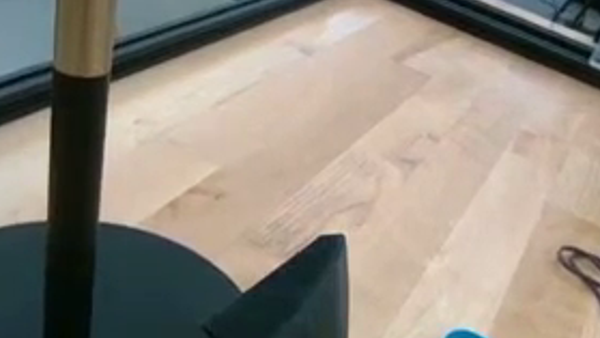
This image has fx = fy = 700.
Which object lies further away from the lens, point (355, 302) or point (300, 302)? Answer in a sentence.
Of point (355, 302) and point (300, 302), the more distant from the viewpoint is point (355, 302).

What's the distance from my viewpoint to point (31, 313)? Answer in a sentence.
From where the picture was taken, point (31, 313) is about 28.2 cm away.

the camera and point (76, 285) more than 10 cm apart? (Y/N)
Y

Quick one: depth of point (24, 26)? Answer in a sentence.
In camera coordinates, point (24, 26) has a depth of 241.5 cm.

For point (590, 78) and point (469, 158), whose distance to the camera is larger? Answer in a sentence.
Comparing point (590, 78) with point (469, 158), the object at greater depth is point (590, 78).

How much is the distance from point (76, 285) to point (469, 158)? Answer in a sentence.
As the crow flies, point (76, 285) to point (469, 158) is 33.5 cm.

